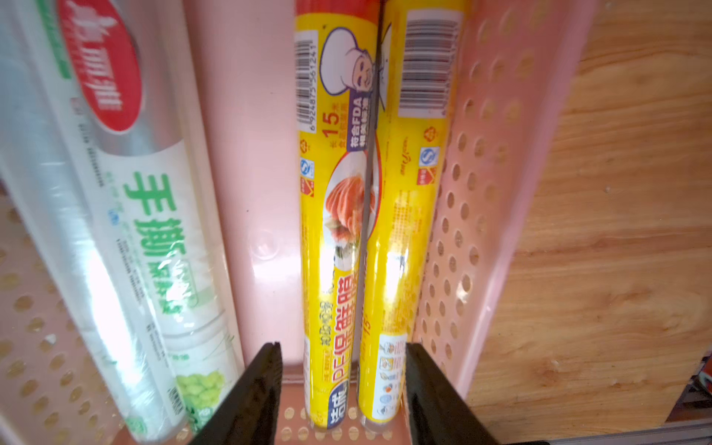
Q1. Which of the two, the surface at 302,66 or the surface at 528,134, is further from the camera?
A1. The surface at 302,66.

Q2. is the surface at 462,136 closer than 6 cm to the camera
A2. No.

Q3. Let me know the depth of the surface at 574,315.
A3. 22.8 cm.

Q4. What's the camera's distance to the surface at 329,20?
A4. 10.2 cm.

Q5. Which is at less depth: the surface at 478,226 or the surface at 306,288?
A5. The surface at 478,226.

Q6. The surface at 329,20 to the surface at 574,315, how far?
A6. 29.4 cm.

